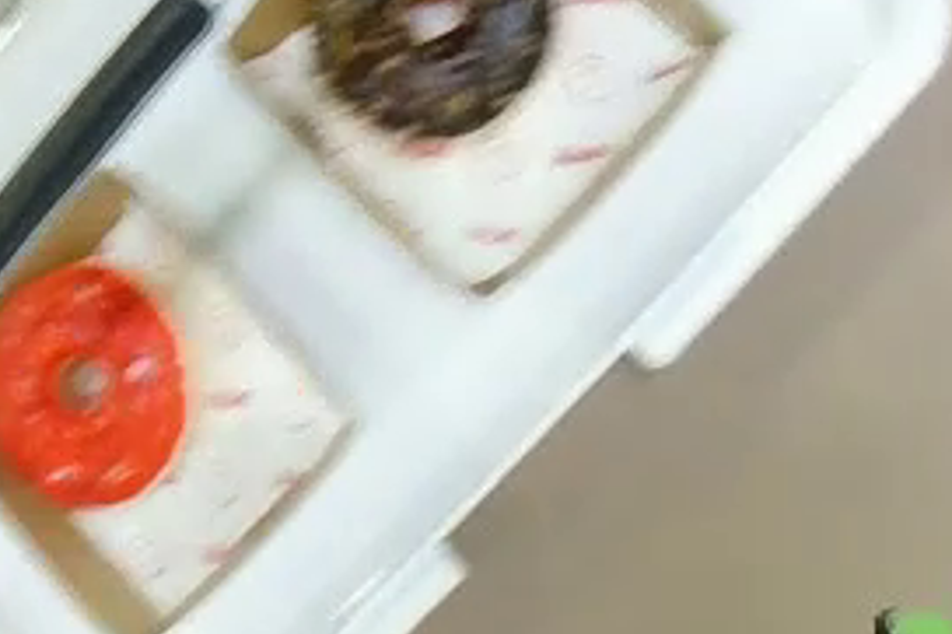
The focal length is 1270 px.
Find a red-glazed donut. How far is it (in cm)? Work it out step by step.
Location: (78, 352)
Edges: (62, 270), (101, 501)
Size in pixels = sqrt((101 - 62)^2 + (501 - 270)^2) = 234 px
Actual size: about 8.8 cm
Distance = focal length * actual size / size in pixels = 1270 * 8.8 / 234 = 47.8 cm
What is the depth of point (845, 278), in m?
0.46
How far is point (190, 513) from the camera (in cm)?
46.2
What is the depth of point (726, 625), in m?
0.46
